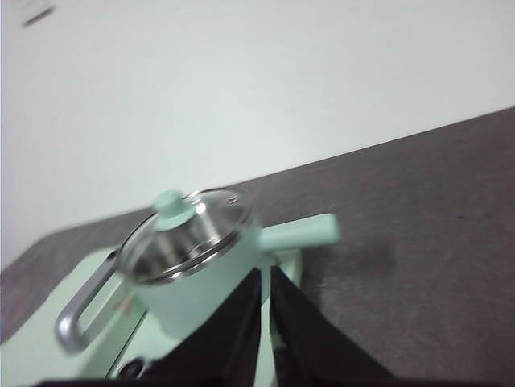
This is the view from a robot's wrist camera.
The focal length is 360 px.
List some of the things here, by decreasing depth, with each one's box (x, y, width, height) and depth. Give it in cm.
mint green toy stove: [1, 248, 302, 139]; 40.0 cm
mint green pot: [56, 189, 284, 164]; 34.4 cm

